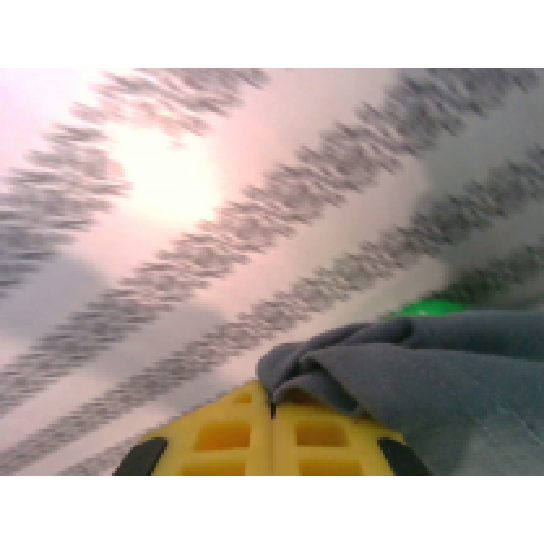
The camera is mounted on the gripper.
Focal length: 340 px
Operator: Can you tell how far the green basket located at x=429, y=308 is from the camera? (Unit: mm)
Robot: 434 millimetres
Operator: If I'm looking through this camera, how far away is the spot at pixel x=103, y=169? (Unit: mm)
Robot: 288 millimetres
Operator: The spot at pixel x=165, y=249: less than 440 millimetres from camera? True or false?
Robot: True
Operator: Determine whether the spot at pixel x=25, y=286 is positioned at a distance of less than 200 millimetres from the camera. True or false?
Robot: False
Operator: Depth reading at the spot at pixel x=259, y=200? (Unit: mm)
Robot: 326 millimetres
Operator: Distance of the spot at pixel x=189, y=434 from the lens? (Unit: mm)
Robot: 65 millimetres
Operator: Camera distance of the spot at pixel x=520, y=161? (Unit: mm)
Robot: 327 millimetres
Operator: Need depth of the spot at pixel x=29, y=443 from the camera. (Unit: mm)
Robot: 600 millimetres
